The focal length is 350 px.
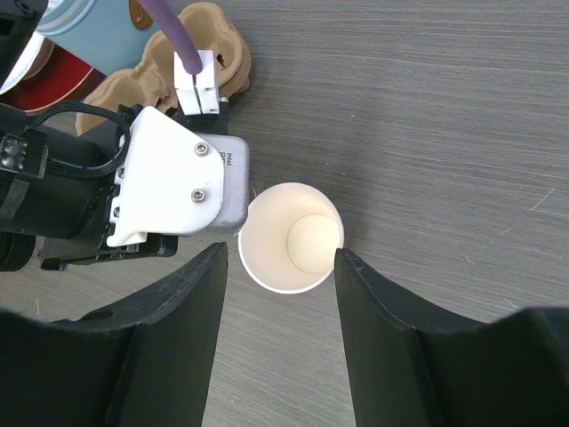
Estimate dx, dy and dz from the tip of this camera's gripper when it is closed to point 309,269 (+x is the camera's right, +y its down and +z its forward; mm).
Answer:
(27, 39, 205)

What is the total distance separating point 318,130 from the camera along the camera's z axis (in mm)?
380

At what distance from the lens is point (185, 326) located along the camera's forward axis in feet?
0.292

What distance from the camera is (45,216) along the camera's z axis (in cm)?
16.6

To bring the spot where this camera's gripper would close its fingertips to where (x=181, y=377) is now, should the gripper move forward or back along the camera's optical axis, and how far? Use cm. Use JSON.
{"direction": "back", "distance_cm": 6.3}

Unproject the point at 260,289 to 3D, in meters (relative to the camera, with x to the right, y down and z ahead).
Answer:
(-0.027, 0.082, 0.375)

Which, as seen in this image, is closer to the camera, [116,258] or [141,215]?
[141,215]

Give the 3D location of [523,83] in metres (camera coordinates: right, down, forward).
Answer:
(0.220, -0.120, 0.319)

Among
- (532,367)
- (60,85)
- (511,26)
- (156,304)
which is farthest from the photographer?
(60,85)

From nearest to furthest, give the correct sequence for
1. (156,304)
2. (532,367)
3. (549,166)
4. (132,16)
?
(532,367), (156,304), (549,166), (132,16)

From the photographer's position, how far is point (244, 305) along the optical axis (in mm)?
379

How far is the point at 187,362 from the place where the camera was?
9.1 centimetres

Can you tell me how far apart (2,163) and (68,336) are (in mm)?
137

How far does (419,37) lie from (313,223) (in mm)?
221

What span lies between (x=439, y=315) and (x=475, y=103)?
0.321 meters

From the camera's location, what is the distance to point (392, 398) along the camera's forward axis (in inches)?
2.79

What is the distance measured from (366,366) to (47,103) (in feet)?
1.982

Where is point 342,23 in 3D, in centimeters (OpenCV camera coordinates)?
(6.4, -21.3, 38.9)

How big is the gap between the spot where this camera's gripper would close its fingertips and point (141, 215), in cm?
6.2

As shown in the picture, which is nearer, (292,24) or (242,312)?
(242,312)

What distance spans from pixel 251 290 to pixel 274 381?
95mm

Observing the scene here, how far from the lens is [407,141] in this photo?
0.347 meters

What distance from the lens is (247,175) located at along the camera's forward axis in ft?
0.488

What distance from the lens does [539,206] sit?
0.990 feet

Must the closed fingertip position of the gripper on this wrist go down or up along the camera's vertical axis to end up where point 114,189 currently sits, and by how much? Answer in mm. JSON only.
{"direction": "up", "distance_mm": 29}

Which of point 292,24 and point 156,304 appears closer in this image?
point 156,304

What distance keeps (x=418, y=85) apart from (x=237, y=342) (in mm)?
328
